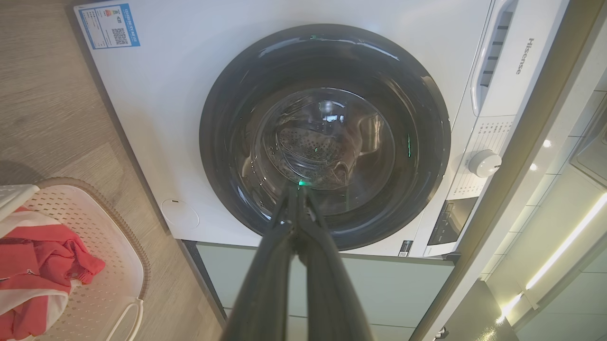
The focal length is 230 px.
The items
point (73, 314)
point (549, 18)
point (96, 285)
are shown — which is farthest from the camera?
point (96, 285)

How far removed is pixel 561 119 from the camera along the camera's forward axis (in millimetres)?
353

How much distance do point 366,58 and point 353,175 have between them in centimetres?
24.8

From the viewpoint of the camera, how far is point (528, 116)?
0.385 meters

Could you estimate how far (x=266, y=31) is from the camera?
1.212ft

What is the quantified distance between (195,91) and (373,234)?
48.0 cm

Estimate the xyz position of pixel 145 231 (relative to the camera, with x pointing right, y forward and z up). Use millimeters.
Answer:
(-434, 634, -189)

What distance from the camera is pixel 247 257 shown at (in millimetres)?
726

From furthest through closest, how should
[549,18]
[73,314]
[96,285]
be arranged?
[96,285] > [73,314] > [549,18]

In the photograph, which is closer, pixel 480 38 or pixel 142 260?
pixel 480 38

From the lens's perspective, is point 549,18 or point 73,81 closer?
point 549,18

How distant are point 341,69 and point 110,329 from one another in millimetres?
592

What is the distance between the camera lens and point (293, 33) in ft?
1.132

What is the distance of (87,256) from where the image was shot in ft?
1.362

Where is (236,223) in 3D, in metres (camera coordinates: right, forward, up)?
(-0.177, 0.624, -0.161)

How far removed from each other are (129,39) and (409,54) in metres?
0.482

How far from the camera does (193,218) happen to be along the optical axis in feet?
2.103

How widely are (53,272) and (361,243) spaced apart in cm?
56.2

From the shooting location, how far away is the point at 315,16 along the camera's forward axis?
1.147ft

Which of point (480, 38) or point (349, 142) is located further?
point (349, 142)

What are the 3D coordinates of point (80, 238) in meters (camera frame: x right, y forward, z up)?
(-0.400, 0.403, -0.136)

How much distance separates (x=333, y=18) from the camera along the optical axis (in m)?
0.348

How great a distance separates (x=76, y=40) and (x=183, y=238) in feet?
1.810
